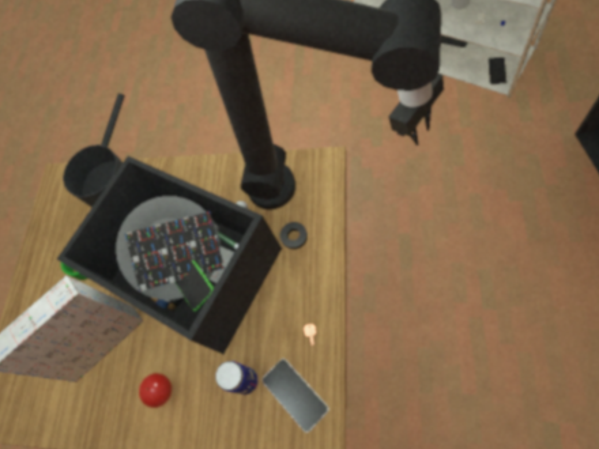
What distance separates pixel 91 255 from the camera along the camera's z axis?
1.160 metres

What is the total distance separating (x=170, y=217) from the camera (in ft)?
3.649

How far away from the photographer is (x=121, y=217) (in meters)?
1.205

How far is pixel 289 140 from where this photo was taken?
2294 mm

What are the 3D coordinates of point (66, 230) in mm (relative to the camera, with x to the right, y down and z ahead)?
(-694, 18, 1363)

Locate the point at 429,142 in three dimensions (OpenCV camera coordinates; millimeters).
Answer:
(579, -372, 2167)

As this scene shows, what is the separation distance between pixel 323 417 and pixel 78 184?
95.7cm

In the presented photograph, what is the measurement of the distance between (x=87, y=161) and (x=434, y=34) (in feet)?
3.552

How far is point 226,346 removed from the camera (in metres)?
1.147

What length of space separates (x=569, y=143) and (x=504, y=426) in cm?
116.8

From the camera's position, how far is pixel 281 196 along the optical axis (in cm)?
124.9

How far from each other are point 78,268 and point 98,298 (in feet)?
0.291

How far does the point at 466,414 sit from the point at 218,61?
1531 mm

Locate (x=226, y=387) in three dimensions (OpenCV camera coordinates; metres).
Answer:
(-0.152, 0.335, 0.987)

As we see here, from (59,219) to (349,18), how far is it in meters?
1.089

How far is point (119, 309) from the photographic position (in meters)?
1.107

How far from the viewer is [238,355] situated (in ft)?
3.762

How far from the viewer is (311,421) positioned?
106.1 cm
